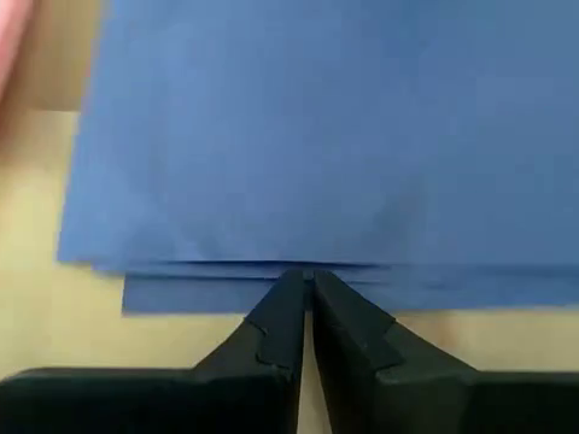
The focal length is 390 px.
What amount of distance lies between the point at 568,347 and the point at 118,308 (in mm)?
122

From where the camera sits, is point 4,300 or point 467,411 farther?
point 4,300

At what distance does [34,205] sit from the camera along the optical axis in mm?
104

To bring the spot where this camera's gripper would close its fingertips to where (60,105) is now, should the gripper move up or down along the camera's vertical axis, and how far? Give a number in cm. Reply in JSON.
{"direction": "up", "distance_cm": 5.5}

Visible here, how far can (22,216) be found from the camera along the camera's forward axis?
10.3 centimetres

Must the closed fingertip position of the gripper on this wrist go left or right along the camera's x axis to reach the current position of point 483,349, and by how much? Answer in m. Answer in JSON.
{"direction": "right", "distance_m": 0.048}

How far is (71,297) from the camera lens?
3.75 inches

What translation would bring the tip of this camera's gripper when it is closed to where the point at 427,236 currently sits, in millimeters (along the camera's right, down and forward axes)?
(38, -14, 10)

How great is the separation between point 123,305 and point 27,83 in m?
0.080

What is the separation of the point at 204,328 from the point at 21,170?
71mm

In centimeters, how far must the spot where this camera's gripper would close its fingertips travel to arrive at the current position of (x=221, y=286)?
2.3

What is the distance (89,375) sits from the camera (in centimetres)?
3.4

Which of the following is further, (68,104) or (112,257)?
(68,104)

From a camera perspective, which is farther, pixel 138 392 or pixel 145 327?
pixel 145 327

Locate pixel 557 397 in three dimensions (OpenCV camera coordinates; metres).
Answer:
(0.024, 0.016, 0.036)

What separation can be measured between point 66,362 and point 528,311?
122 mm

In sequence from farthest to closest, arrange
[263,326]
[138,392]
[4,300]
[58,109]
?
[58,109], [4,300], [263,326], [138,392]

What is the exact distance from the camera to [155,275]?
0.100m

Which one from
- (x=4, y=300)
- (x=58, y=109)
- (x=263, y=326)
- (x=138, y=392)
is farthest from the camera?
(x=58, y=109)

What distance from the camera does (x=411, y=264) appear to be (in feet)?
0.378

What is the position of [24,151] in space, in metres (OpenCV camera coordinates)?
(-0.078, -0.020, 0.110)

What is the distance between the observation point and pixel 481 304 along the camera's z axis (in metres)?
0.110

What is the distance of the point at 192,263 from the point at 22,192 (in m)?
0.053

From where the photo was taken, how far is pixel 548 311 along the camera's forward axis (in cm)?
11.1

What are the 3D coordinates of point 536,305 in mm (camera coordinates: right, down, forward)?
(68, 25, 111)

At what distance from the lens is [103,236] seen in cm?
10.2
